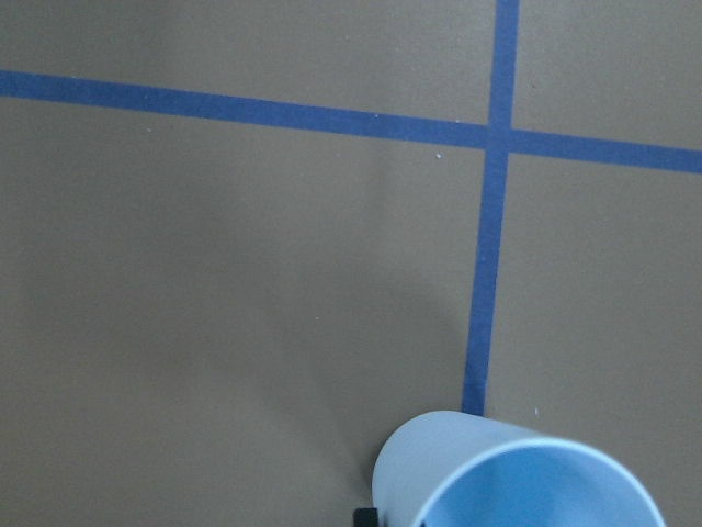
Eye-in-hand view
> Under 40 cm from the camera, pixel (386, 478)? Answer yes or no.
yes
> Guess how far pixel (489, 309) is from the lens. No need to be exact.
21 cm
> What is the depth value of pixel (436, 37)? No need to be exact.
21 cm
> Length of the straight line joining pixel (366, 169) and pixel (489, 309)? No need to be exact.
8 cm
> does pixel (554, 60) sit further than 50 cm away from the lens
Answer yes or no.
no
> How far from the camera would you say pixel (304, 206) is? No need to be exact.
21 cm
> Give the depth of pixel (366, 169) relative to the camera. No need to be exact.
21 cm
